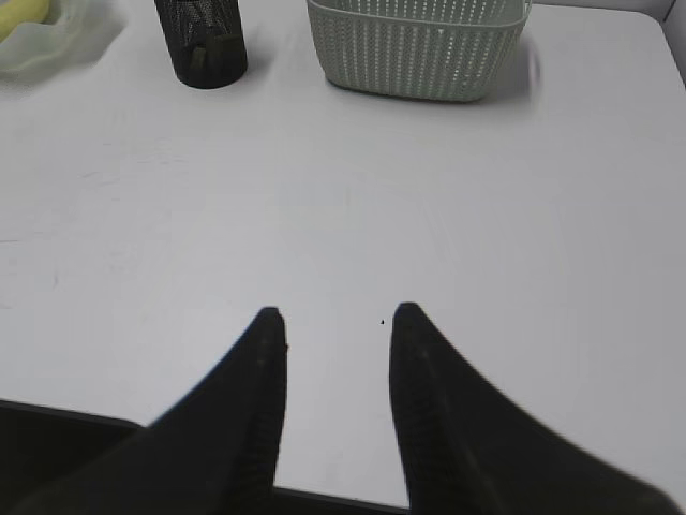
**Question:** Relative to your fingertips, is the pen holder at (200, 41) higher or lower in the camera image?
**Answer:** Higher.

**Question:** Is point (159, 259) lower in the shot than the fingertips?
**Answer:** Nope.

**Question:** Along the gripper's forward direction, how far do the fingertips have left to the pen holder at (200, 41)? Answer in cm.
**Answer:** 43.0cm.

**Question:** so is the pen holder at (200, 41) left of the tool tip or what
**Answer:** Yep.

